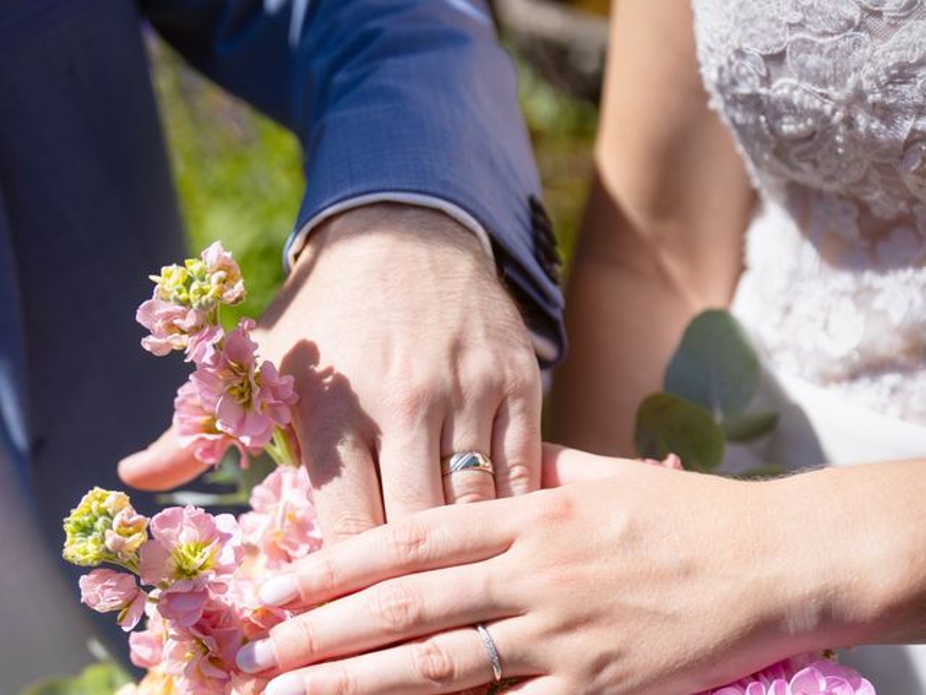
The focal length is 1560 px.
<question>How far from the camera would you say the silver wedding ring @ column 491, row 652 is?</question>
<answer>The silver wedding ring @ column 491, row 652 sits about 0.469 m away.</answer>
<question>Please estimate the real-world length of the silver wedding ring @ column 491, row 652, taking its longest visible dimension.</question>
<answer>It's about 0.018 m long.</answer>
